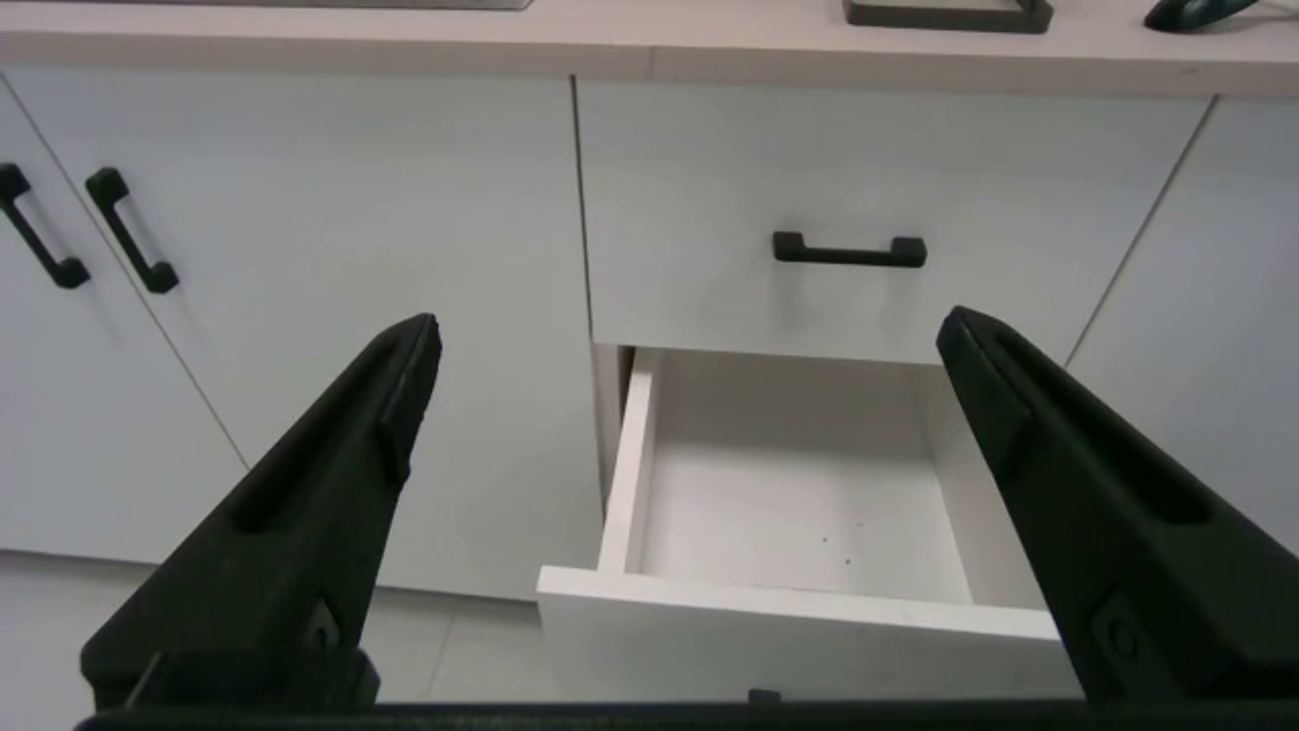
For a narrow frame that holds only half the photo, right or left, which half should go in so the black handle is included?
left
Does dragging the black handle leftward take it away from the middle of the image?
yes
